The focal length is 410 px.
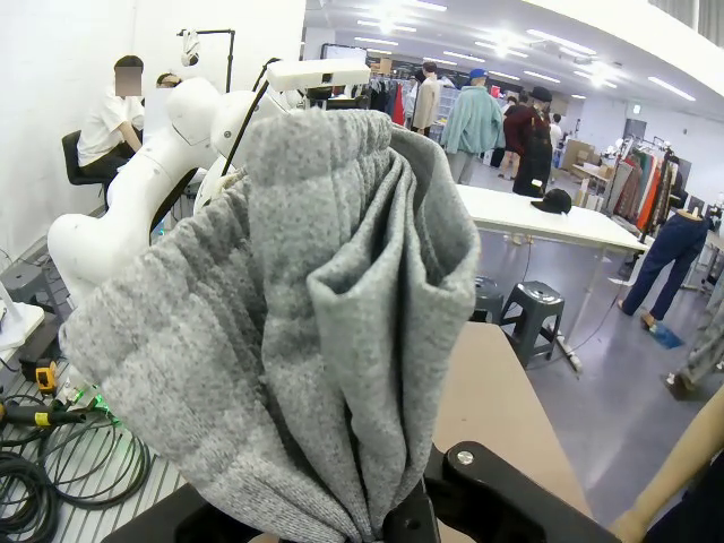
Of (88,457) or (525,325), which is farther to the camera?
(525,325)

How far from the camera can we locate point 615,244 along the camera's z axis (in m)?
1.809

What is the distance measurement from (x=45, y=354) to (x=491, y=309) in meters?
2.022

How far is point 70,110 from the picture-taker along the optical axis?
7.941 ft

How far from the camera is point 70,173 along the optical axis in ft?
7.137

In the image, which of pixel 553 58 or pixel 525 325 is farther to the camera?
pixel 553 58

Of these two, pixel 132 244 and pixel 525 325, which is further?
pixel 525 325

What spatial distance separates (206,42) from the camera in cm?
212.9

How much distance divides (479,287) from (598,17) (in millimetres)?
3545

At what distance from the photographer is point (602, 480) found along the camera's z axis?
1.519 metres

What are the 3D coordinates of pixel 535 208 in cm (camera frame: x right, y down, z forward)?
(94.4, -39.7, 208.1)

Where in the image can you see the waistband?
(296,153)

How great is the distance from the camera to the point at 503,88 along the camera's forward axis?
533.9 cm

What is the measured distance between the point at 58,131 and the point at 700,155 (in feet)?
25.132

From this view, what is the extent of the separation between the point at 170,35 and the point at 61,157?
1.373m

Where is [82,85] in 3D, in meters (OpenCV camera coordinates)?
(-2.233, -1.563, 2.453)

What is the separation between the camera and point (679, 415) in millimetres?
1894

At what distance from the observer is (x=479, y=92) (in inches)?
138.64
